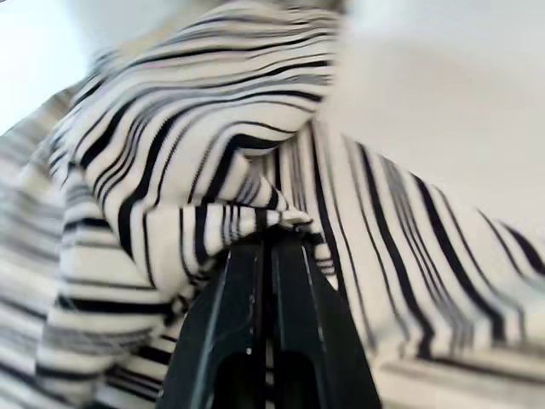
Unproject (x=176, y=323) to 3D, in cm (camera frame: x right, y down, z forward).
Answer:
(-2.9, 3.1, 7.9)

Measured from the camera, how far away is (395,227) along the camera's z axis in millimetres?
99

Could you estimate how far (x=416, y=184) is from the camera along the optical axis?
0.109m

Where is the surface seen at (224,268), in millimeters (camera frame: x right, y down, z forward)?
(-12, 13, 68)

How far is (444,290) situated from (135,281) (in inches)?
3.92

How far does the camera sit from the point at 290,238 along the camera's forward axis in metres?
0.079

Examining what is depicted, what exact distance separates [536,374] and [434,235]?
1.95 inches

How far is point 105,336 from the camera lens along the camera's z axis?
0.243ft

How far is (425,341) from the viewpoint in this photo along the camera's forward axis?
8.1 cm

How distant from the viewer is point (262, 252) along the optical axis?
7.3 centimetres

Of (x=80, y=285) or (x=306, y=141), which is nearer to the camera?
(x=80, y=285)

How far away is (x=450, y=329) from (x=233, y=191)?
0.083m

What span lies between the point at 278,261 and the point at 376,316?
4.1 centimetres

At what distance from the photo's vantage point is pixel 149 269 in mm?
78

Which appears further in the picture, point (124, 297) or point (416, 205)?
point (416, 205)

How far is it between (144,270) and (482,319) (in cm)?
10.8

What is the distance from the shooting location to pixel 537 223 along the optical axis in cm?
9.7

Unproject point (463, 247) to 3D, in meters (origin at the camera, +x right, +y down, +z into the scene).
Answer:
(0.070, 0.010, 0.094)

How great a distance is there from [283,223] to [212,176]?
0.030m

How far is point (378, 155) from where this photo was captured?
4.62 inches

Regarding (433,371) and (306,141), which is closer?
(433,371)
